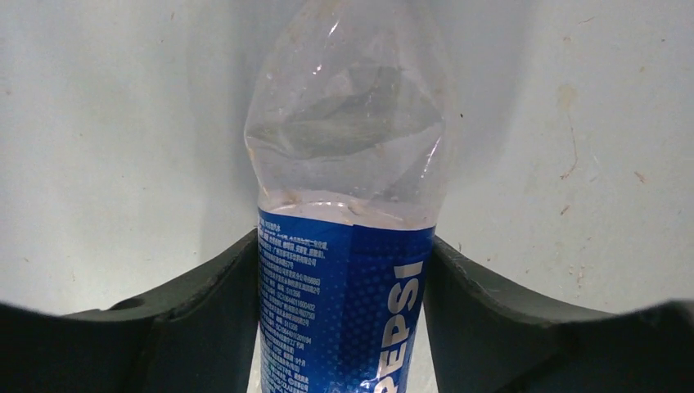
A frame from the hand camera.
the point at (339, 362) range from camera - 10.3 cm
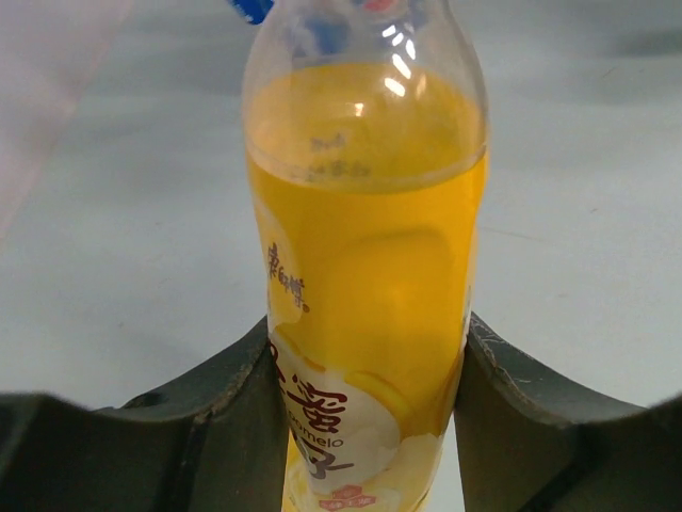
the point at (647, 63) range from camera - 32.3 cm
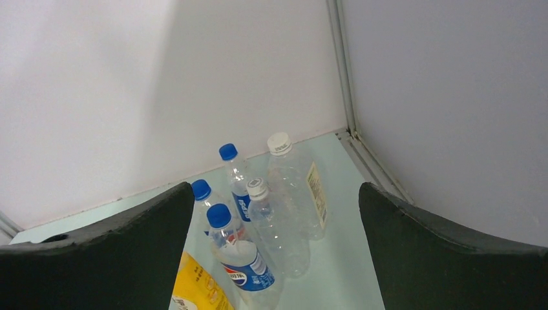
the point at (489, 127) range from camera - 34.4 cm
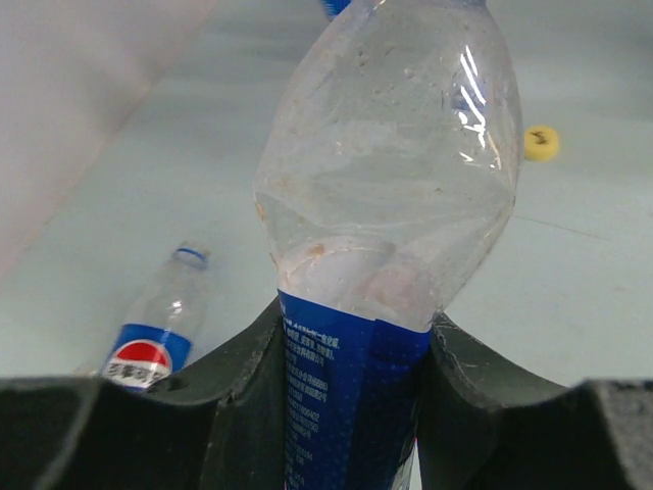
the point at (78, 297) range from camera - 49.0 cm
